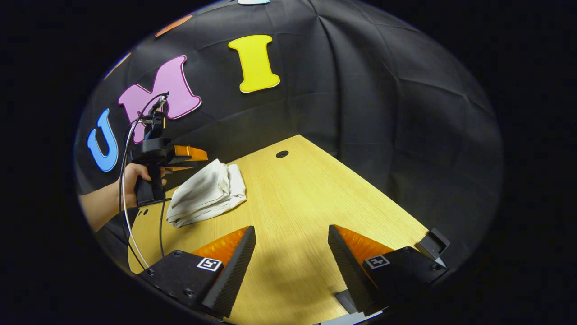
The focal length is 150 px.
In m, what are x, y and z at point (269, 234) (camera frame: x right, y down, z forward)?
(-0.047, 0.184, 0.302)

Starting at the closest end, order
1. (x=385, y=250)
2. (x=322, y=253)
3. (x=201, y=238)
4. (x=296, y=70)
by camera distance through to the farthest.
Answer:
(x=385, y=250) → (x=322, y=253) → (x=201, y=238) → (x=296, y=70)

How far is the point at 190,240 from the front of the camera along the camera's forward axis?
1.041 feet

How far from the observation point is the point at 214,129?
54.2 cm

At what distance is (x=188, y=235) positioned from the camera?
0.335 meters

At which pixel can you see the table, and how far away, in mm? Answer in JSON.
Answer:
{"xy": [315, 198], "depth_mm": 364}

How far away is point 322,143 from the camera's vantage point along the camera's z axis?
768 mm

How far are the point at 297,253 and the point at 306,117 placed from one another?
667 mm

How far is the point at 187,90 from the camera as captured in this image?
378mm

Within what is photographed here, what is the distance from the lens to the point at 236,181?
462 mm

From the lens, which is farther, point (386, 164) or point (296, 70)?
point (386, 164)

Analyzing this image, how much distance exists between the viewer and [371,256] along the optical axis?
0.073m

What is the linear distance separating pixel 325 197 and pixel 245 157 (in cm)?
47.0

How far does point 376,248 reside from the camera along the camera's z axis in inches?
3.22

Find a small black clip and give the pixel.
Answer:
[433,243]

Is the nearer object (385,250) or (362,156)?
(385,250)

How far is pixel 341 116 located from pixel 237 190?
1.958 ft

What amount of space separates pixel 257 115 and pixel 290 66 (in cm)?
30.2

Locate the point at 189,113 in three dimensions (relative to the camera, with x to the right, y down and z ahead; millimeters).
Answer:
(-402, -242, 441)
